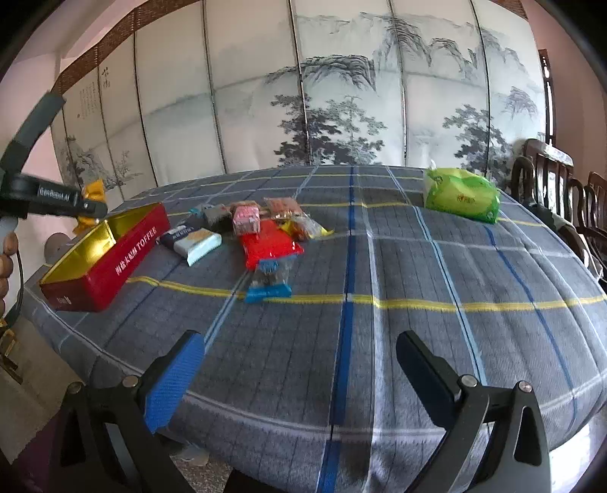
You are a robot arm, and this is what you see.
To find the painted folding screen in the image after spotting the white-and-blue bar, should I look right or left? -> right
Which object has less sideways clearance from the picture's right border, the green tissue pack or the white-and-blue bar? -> the green tissue pack
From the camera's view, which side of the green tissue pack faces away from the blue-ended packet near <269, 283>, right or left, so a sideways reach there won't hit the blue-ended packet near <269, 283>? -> right
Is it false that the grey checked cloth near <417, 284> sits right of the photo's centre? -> no
